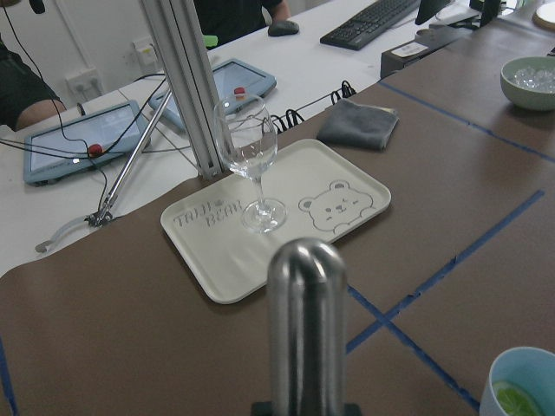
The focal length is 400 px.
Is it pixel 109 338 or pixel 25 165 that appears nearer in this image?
pixel 109 338

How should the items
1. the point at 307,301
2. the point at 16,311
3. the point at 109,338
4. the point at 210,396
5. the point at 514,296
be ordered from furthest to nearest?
the point at 16,311 → the point at 109,338 → the point at 514,296 → the point at 210,396 → the point at 307,301

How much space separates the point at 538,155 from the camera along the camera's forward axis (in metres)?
0.634

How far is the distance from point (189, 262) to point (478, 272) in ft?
1.243

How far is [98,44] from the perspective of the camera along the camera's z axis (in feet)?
7.511

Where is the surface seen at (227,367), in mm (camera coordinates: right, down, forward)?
(-58, 180, 462)

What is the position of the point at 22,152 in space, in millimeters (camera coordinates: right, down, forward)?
(-672, -151, 1056)

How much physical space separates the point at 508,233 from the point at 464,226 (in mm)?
55

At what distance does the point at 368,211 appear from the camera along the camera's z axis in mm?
599

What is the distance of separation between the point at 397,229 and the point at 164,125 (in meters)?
0.711

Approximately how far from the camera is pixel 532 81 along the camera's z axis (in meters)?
0.717

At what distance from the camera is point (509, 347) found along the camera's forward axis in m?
0.434

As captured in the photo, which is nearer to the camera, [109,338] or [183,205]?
[109,338]

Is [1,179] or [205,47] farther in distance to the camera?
[1,179]

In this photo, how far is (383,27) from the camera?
1.262 meters

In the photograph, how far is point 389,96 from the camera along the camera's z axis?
0.809m

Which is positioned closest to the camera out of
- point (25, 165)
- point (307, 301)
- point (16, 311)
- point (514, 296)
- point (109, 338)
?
point (307, 301)

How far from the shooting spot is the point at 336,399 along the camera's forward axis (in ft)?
0.376

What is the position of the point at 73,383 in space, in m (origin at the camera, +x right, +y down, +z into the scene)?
(-0.241, 0.204, 0.473)

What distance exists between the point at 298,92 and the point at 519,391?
0.864 meters

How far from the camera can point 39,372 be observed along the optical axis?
48.8 centimetres

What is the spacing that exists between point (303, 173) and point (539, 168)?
0.362m

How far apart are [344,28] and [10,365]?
123.2cm
